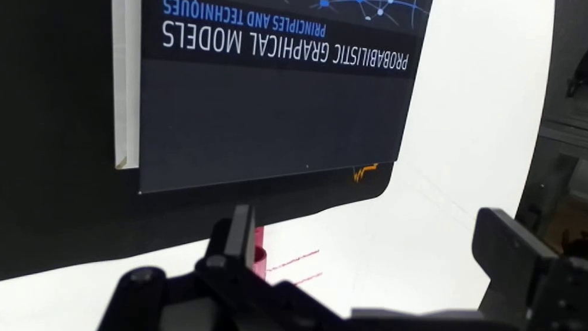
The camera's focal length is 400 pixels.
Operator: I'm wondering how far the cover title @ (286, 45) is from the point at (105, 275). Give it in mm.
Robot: Looks like 184 millimetres.
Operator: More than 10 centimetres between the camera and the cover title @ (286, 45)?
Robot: yes
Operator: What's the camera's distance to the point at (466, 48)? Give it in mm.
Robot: Maybe 433 millimetres.
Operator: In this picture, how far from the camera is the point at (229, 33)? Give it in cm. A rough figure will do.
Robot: Approximately 20 centimetres.
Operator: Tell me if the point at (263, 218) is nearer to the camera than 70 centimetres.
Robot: yes
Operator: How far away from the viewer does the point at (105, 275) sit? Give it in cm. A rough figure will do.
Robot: It's roughly 26 centimetres from the lens.
